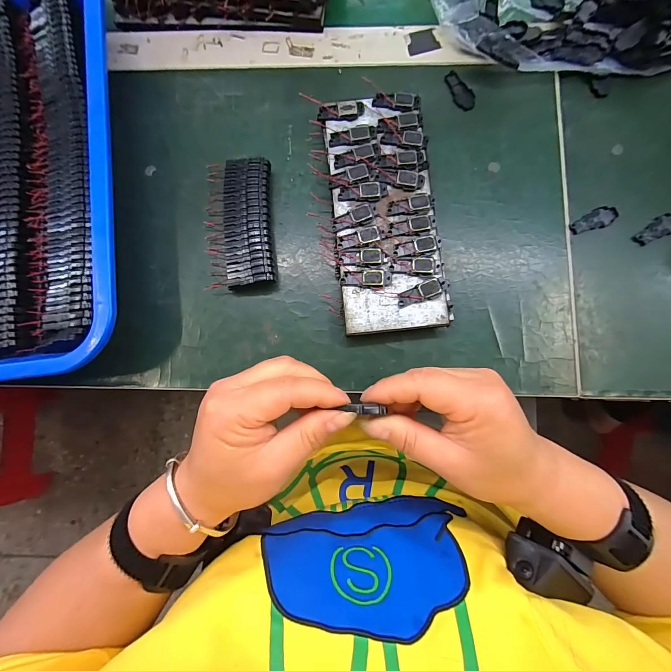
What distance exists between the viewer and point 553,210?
0.277 meters

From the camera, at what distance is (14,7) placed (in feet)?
0.948

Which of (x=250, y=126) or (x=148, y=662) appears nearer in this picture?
(x=148, y=662)

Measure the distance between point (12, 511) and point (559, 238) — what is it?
1597 mm

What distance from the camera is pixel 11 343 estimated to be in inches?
9.63

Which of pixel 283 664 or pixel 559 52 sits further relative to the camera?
pixel 559 52

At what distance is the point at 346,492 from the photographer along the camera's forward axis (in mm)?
285

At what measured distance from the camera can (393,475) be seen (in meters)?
0.293

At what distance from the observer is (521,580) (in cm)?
20.8

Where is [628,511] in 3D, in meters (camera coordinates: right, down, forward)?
(0.179, 0.108, 0.200)

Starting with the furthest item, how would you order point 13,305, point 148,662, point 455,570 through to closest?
1. point 13,305
2. point 455,570
3. point 148,662

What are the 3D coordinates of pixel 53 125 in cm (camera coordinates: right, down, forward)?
(-23.2, -17.2, 26.8)

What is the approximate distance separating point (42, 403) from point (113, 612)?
1.110 meters

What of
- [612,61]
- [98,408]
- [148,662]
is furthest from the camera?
[98,408]

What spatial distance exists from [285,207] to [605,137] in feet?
0.942

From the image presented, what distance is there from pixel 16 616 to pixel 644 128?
24.43 inches

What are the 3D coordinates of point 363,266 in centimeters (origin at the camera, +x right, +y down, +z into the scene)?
(2.2, -5.4, 25.8)

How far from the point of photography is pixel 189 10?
0.973ft

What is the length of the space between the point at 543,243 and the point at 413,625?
0.287 m

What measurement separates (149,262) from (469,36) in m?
0.332

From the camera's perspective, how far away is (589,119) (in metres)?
0.287

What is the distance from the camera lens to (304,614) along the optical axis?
180 millimetres
